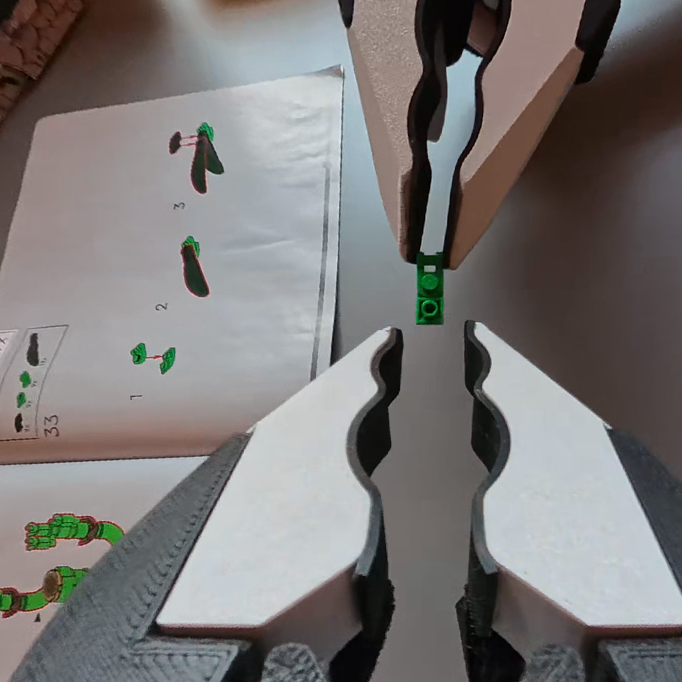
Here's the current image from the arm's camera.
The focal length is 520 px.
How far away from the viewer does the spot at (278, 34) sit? Roughly 301 millimetres
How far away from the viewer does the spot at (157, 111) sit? Roughly 307 millimetres
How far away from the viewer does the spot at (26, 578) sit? Roughly 220 millimetres
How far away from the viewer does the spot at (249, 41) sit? Roughly 307 millimetres
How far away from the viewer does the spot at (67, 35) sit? Roughly 356 millimetres
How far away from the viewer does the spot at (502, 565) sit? Roughly 65 millimetres
